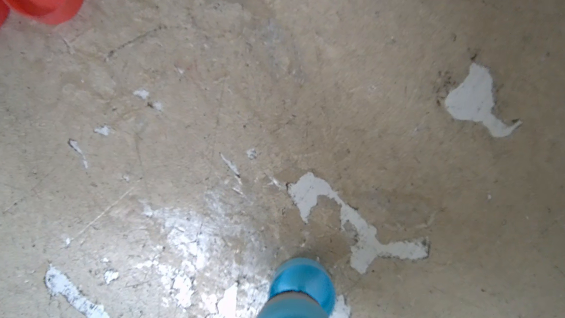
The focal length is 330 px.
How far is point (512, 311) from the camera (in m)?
0.139
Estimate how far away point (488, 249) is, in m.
0.135
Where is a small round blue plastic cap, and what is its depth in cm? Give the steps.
Position in the image: (301, 274)
Edge pixels: (275, 273), (334, 291)
Span in pixels = √((334 − 275)² + (291 − 273)²) = 62 px
Actual span ≈ 2.4 cm
Distance from the camera = focal length × actual span ÷ span in pixels = 330 × 2.4 ÷ 62 = 12.8 cm
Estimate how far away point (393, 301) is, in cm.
13.7
